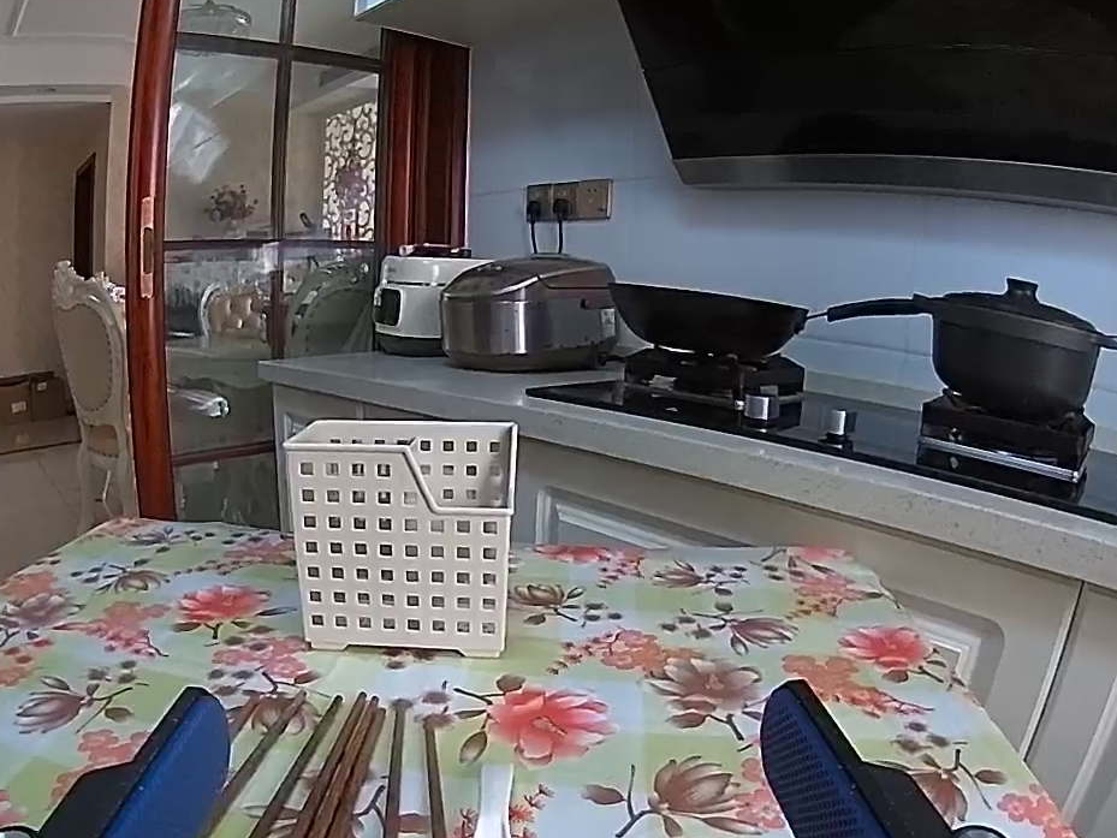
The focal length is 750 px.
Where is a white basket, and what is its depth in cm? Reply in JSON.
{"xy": [400, 510], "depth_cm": 46.9}
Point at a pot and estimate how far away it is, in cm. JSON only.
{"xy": [1021, 357], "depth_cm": 66.1}
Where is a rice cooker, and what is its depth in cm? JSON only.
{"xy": [407, 309], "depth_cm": 155.6}
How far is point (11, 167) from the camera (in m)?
4.454
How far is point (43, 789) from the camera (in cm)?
32.7
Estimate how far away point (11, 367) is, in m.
4.947
